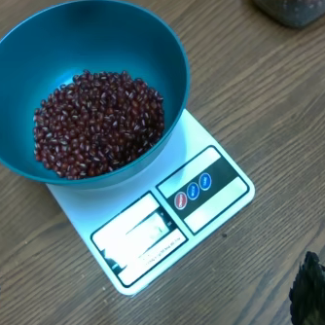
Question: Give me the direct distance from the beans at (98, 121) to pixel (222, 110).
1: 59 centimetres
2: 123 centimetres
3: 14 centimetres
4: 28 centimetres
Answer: 3

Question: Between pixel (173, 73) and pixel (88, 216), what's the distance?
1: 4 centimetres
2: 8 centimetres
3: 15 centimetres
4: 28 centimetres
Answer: 3

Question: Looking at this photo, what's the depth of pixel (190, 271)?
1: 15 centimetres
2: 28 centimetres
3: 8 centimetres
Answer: 2

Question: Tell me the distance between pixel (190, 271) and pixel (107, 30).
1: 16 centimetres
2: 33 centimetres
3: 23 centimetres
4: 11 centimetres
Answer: 3

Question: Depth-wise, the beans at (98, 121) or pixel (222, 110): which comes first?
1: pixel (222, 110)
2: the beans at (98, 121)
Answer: 2

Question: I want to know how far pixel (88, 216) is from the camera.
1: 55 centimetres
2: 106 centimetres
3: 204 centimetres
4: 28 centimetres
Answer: 4

